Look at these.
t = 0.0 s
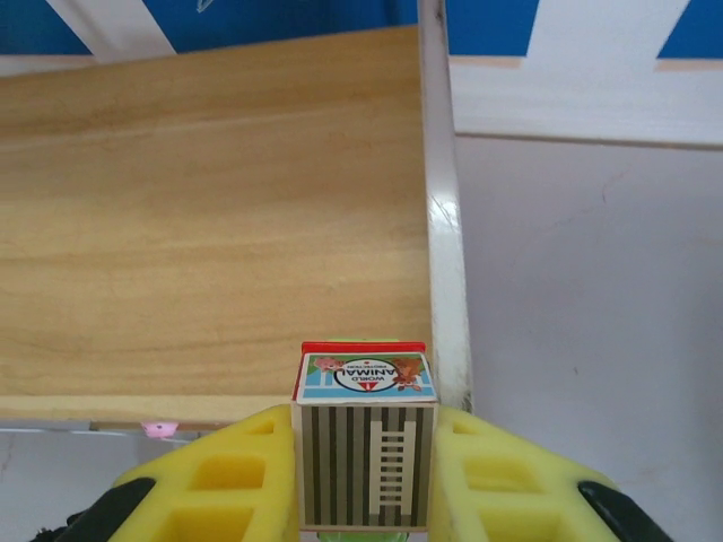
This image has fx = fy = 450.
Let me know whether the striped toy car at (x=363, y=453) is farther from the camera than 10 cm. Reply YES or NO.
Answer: NO
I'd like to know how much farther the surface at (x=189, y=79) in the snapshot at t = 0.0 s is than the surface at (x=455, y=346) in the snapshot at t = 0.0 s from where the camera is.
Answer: 9.7 cm
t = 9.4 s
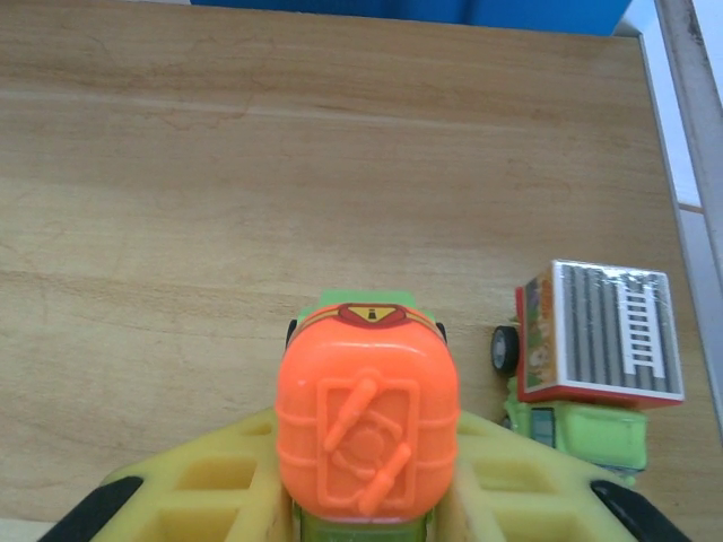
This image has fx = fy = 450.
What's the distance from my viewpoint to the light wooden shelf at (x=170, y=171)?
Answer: 15.0 cm
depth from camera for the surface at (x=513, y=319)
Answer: 13.1 cm
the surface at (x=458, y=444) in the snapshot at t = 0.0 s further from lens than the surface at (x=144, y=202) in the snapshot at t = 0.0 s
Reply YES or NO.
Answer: NO
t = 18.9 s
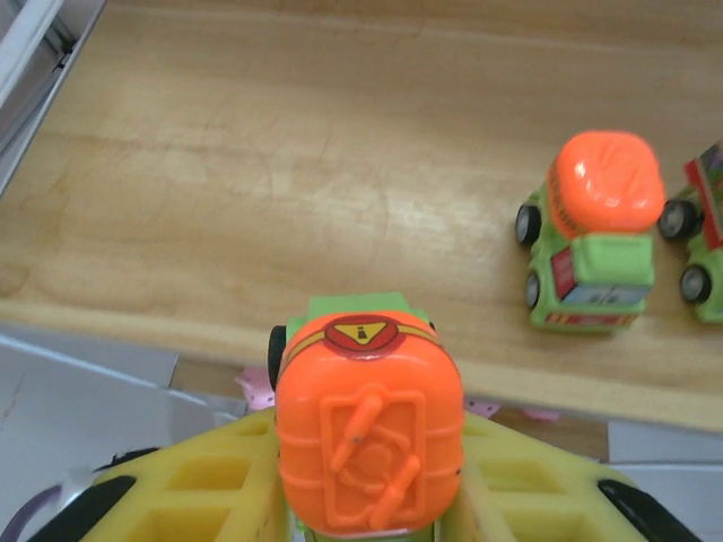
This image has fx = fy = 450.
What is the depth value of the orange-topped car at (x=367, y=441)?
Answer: 5.9 cm
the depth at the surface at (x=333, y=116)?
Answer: 16.7 cm
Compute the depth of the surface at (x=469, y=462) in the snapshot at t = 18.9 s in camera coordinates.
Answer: 6.8 cm
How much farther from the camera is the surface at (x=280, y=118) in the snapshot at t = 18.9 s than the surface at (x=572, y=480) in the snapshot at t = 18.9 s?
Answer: 10.5 cm
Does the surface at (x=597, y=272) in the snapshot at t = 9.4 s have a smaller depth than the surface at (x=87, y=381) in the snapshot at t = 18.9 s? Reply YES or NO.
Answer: YES
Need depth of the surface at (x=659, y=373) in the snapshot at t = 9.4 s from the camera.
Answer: 8.9 cm
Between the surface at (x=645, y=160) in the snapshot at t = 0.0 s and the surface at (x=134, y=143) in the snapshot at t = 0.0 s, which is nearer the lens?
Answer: the surface at (x=134, y=143) in the snapshot at t = 0.0 s
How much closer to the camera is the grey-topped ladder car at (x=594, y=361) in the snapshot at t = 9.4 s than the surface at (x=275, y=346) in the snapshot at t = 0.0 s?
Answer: 8.7 cm
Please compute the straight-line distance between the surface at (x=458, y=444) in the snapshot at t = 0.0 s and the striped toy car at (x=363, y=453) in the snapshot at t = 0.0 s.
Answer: 1.7 cm
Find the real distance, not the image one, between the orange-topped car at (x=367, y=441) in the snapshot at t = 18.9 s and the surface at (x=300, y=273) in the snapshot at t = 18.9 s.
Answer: 8.9 cm
